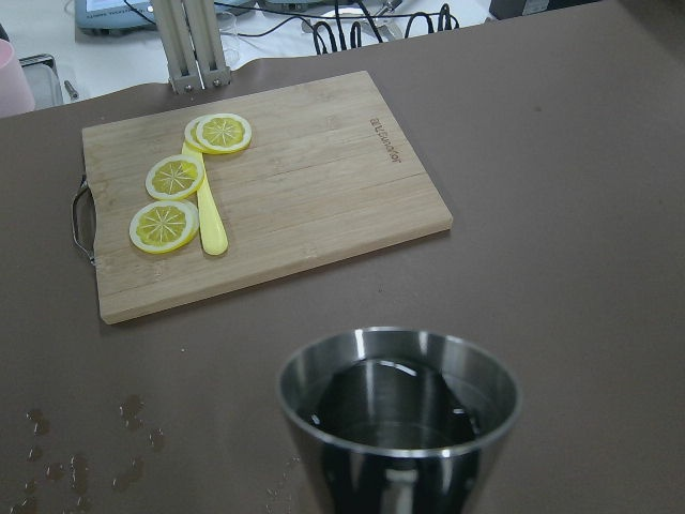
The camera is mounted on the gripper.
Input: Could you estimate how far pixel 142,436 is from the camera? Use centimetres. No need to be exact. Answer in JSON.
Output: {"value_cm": 38}
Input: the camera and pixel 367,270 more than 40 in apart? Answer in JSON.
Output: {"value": false}
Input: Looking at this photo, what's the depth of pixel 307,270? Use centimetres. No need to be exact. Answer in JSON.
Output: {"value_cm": 46}
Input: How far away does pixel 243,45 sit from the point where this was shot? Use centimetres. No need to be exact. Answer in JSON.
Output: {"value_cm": 81}
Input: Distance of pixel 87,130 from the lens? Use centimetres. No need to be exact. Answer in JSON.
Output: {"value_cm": 53}
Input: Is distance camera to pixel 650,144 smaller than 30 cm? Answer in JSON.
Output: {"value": false}
